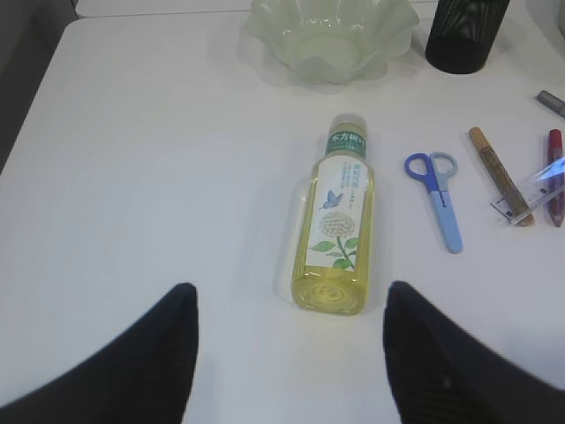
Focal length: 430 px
| required lateral move for the blue scissors | Right. |
| the blue scissors distance from lens | 44.8 cm. |
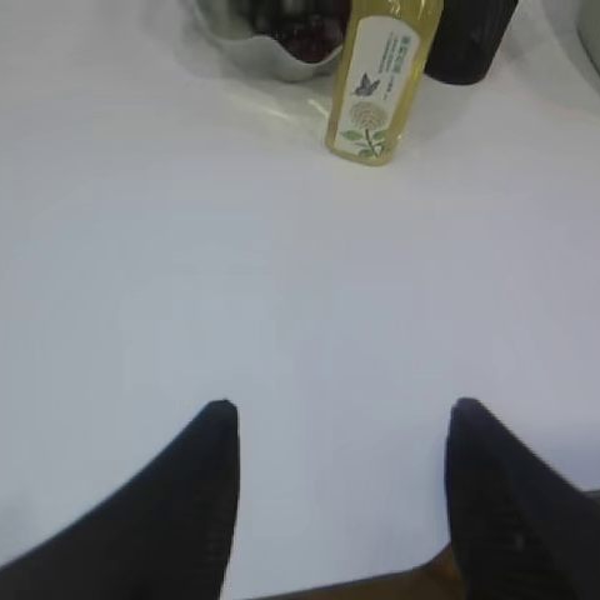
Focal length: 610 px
| required lateral move for the bottle located at (389, 31) | Right. |
| the bottle located at (389, 31) distance from lens | 41.1 cm. |
